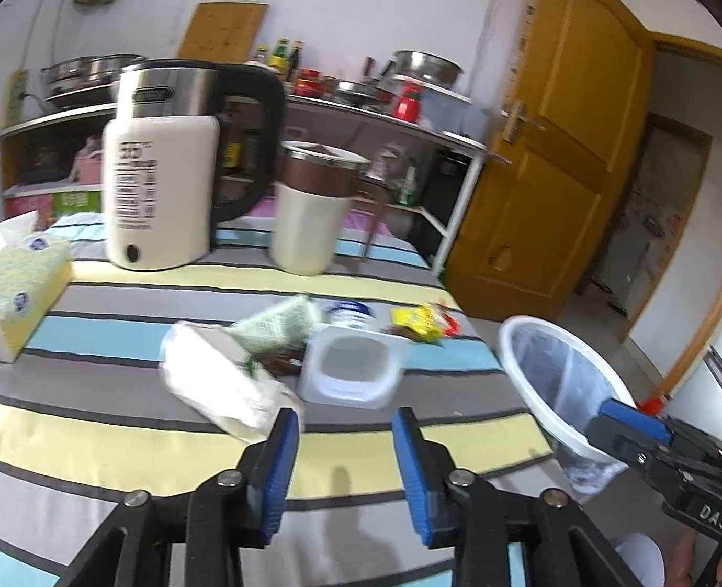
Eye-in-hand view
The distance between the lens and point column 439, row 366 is 28.0 centimeters.
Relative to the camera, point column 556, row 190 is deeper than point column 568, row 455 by 92.8 centimeters.
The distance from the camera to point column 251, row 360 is 20.1 centimeters.
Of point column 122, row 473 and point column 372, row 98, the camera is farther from point column 372, row 98.
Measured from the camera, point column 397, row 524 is 14.7 centimeters away.
